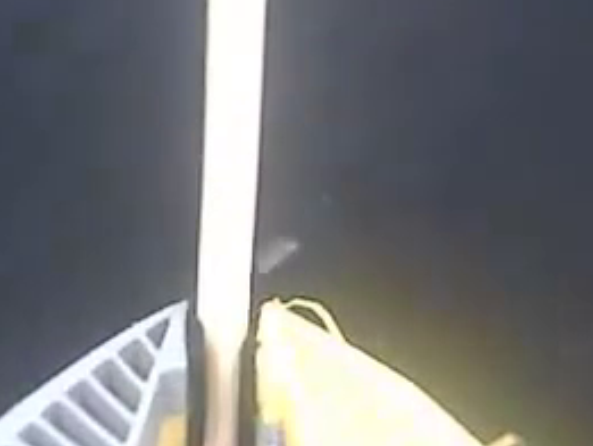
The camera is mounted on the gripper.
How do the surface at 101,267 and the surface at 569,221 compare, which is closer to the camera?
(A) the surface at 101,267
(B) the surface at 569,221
(A)
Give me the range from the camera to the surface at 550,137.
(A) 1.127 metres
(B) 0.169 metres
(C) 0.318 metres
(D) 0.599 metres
(C)
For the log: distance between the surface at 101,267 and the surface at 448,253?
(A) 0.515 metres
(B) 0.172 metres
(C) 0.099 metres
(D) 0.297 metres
(C)
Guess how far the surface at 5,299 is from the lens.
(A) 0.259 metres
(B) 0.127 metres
(A)
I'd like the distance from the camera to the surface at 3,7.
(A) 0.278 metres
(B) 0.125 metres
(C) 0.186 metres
(A)
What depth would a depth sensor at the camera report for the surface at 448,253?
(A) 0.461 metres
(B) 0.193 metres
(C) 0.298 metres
(C)
